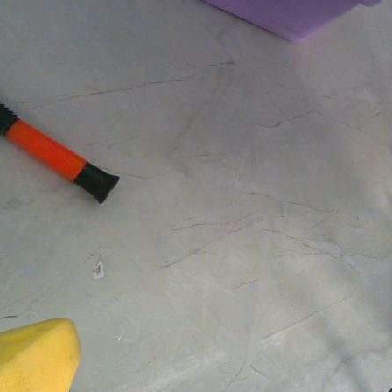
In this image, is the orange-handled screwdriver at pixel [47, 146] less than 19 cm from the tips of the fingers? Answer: Yes.
